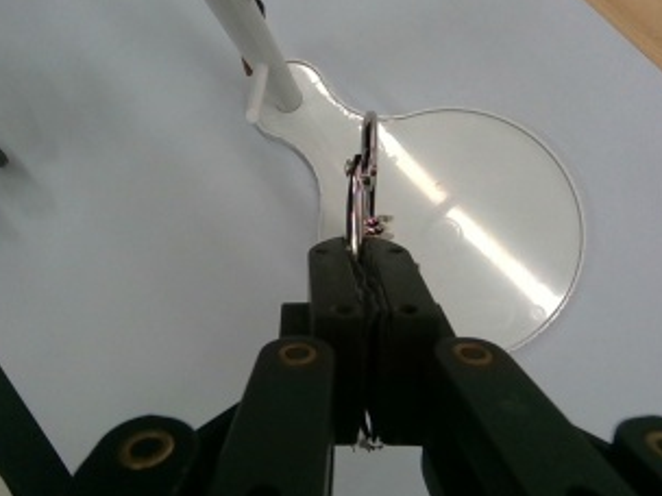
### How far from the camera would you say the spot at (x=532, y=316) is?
30.2 cm

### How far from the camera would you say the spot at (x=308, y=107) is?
33.4 cm

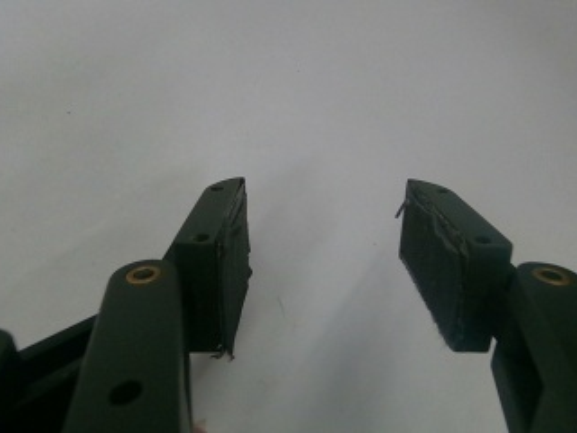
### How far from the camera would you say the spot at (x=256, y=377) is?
12.4 cm

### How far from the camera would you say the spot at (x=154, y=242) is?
12.9 cm

